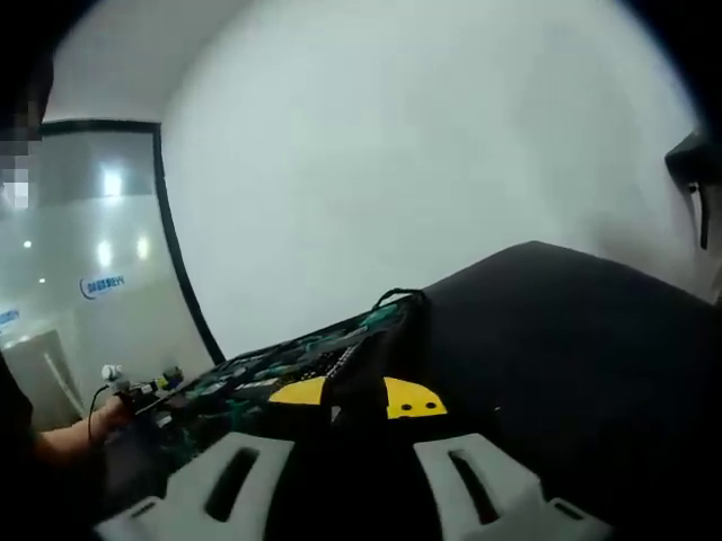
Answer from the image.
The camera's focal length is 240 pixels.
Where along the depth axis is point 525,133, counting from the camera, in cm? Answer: Somewhere near 38.1 cm.
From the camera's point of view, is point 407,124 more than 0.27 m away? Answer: Yes
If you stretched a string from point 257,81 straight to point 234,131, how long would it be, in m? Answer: Straight line: 0.213 m.
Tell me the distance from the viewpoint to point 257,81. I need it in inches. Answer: Point 257,81 sits about 23.9 in away.
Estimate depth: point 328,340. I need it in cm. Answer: Around 34.2 cm.
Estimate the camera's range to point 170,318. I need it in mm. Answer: 829 mm from the camera.
